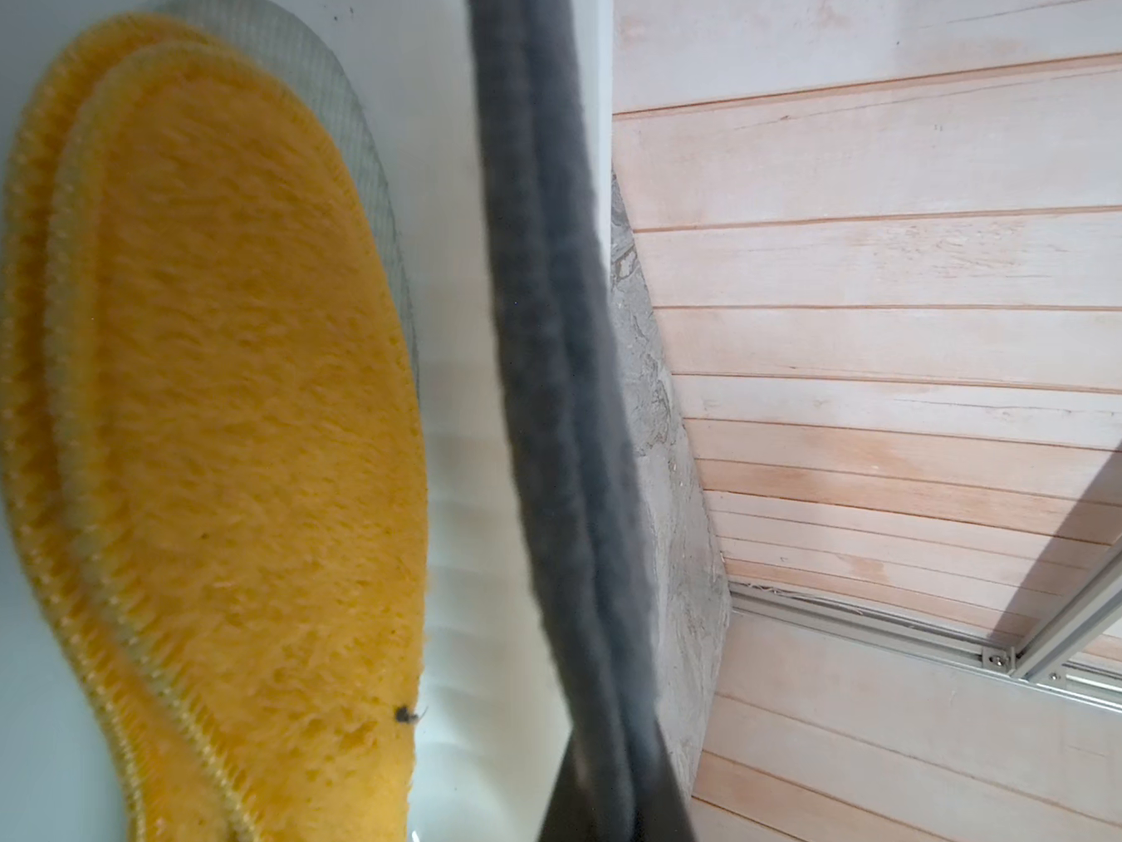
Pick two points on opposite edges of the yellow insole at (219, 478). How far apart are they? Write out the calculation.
Real span ≈ 7.5 cm
Edge pixels: (63, 499), (422, 451)
Span in the image = sqrt((422 - 63)^2 + (499 - 451)^2) = 362 px
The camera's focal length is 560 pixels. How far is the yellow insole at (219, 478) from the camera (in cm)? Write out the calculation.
Distance = focal length * real span / span in the image = 560 * 7.5 / 362 = 11.6 cm
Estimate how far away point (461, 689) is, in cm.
19.6
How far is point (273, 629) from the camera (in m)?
0.12
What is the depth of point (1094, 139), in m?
0.26
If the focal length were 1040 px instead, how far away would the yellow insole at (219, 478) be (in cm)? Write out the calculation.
Distance = focal length * real span / span in the image = 1040 * 7.5 / 362 = 21.5 cm
